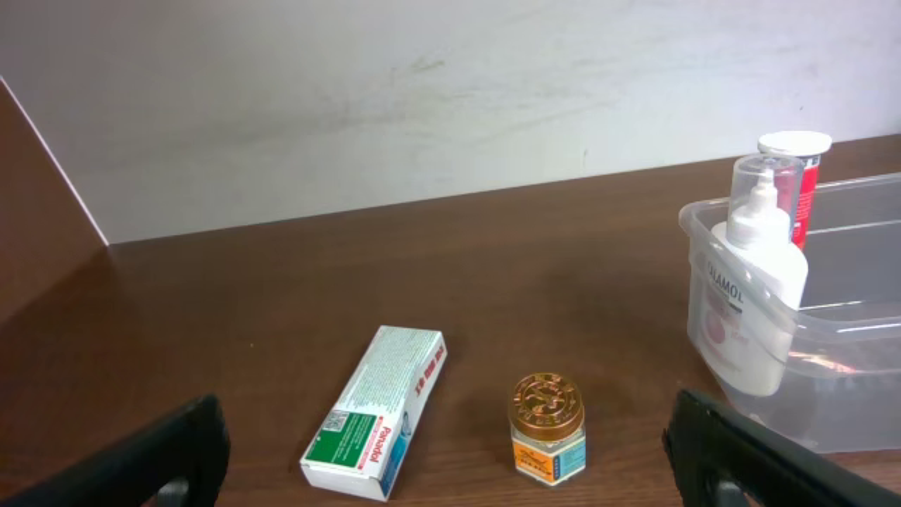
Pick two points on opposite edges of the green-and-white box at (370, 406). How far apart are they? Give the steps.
Real size ≈ 5.3 cm
Edge pixels: (341, 394), (418, 426)
Size in pixels = √((418 - 341)² + (426 - 394)²) = 83 px
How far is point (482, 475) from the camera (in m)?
0.264
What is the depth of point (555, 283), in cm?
41.6
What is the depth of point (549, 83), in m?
0.555
